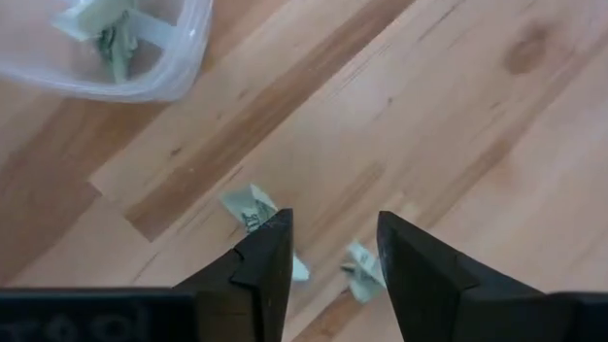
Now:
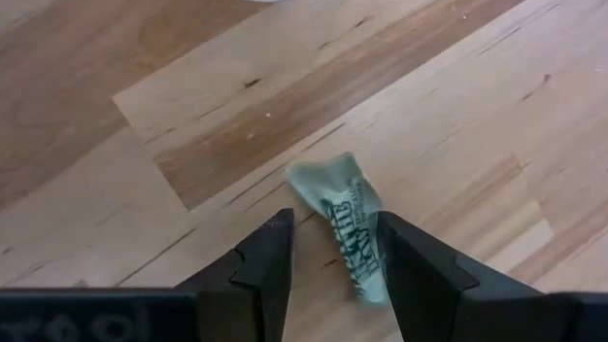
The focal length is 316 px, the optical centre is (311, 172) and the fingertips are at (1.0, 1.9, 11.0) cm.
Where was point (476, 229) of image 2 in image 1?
[357, 220]
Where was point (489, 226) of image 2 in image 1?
[366, 216]
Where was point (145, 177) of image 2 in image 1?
[118, 226]
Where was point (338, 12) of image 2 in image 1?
[224, 92]
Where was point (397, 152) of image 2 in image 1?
[286, 176]
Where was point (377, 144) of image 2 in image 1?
[270, 173]
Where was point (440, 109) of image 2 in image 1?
[311, 141]
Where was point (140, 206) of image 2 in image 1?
[118, 246]
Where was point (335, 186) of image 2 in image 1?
[248, 204]
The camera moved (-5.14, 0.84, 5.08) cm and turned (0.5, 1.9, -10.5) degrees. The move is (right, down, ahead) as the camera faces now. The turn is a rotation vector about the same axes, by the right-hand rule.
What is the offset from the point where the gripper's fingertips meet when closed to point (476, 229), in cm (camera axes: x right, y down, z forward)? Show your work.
Same point in image 1: (357, 220)
Lens distortion: small
Corrected for the turn = (357, 220) rotated by (-0.5, -1.9, 10.5) degrees = (337, 229)
Parallax in x = 337 - 476 = -139 px
Pixels from centre = 337 - 311 = 26 px
Depth = (focal length × move right - pixels from centre × move ahead) / parallax = (316 × (-5.14) - 26 × 5.08) / (-139) = (-1624.24 - 132.08) / (-139) = -1756.32 / (-139) = 12.6 cm
Right of the camera = (x - centre x) × depth / focal length = (476 - 311) × 12.6 / 316 = 6.6 cm
Down from the camera = (y - centre y) × depth / focal length = (229 - 172) × 12.6 / 316 = 2.3 cm
Offset = (right, down, depth) - fingertips = (6.6, 2.3, 12.6) - (1.0, 1.9, 11.0) = (5.6, 0.4, 1.6) cm
Between the fingers? no
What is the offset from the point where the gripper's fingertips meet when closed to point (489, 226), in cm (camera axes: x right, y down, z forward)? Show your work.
Same point in image 1: (366, 216)
Lens distortion: small
Corrected for the turn = (366, 216) rotated by (-0.5, -1.9, 10.5) degrees = (346, 227)
Parallax in x = 346 - 489 = -143 px
Pixels from centre = 346 - 311 = 35 px
Depth = (focal length × move right - pixels from centre × move ahead) / parallax = (316 × (-5.14) - 35 × 5.08) / (-143) = (-1624.24 - 177.8) / (-143) = -1802.04 / (-143) = 12.6 cm
Right of the camera = (x - centre x) × depth / focal length = (489 - 311) × 12.6 / 316 = 7.1 cm
Down from the camera = (y - centre y) × depth / focal length = (226 - 172) × 12.6 / 316 = 2.2 cm
Offset = (right, down, depth) - fingertips = (7.1, 2.2, 12.6) - (1.0, 1.9, 11.0) = (6.1, 0.3, 1.6) cm
Between the fingers? no
